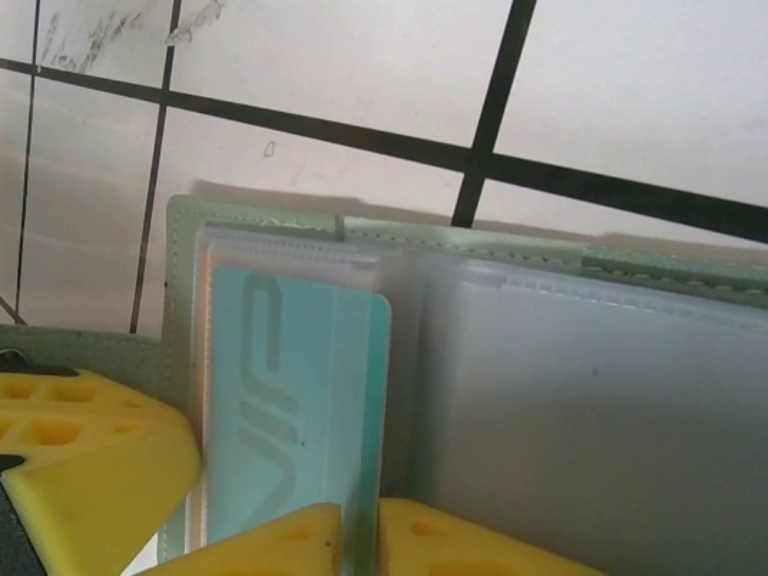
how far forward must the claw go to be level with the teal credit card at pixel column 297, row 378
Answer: Roughly 2.0 centimetres
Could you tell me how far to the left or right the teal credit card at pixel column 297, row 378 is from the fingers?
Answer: 1.2 centimetres to the left
